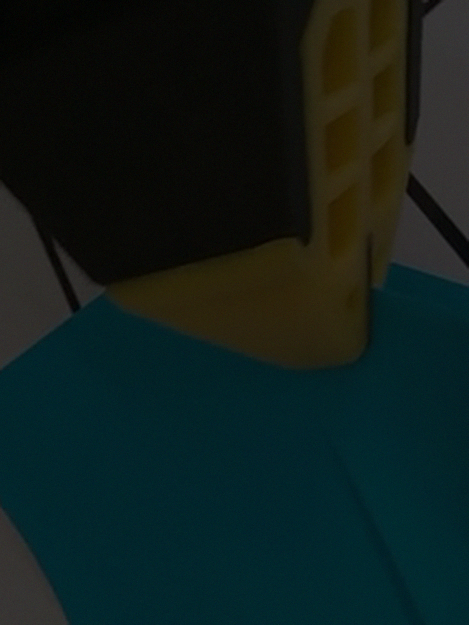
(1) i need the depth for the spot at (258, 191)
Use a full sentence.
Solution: The depth of the spot at (258, 191) is 10.7 cm.
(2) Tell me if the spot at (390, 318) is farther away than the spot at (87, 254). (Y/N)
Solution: Y.
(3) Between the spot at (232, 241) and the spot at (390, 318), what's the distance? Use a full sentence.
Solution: A string stretched from the spot at (232, 241) to the spot at (390, 318) would measure 4.5 cm.
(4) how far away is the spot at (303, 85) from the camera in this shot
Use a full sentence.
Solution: From where the picture was taken, the spot at (303, 85) is about 10.1 cm away.
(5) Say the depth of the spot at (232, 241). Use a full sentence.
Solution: Along the camera's viewing axis, the spot at (232, 241) is 11.3 cm out.
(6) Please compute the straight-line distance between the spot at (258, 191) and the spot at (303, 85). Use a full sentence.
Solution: The 3D distance between the spot at (258, 191) and the spot at (303, 85) comes to 1.4 cm.
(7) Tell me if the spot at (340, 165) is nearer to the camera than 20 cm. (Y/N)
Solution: Y.
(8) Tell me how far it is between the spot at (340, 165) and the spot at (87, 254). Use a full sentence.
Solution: distance from the spot at (340, 165) to the spot at (87, 254) is roughly 3.8 cm
